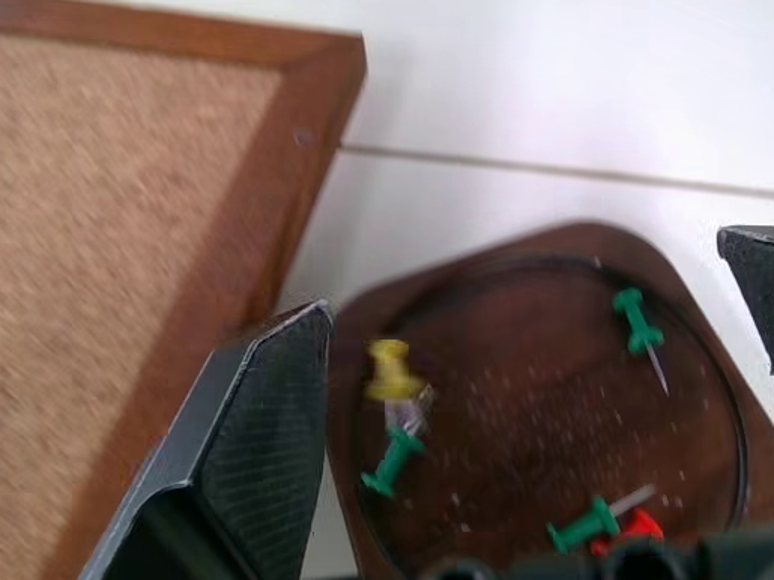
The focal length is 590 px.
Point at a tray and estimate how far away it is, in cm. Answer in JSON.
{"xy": [756, 463], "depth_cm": 15.0}
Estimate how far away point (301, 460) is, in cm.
8.4
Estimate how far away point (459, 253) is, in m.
0.17
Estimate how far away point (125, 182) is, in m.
0.15
